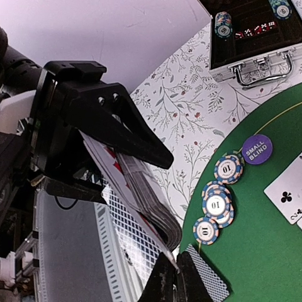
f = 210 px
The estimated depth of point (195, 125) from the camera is 38.5 centimetres.
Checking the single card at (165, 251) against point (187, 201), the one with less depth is the single card at (165, 251).
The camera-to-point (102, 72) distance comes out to 15.5 centimetres.
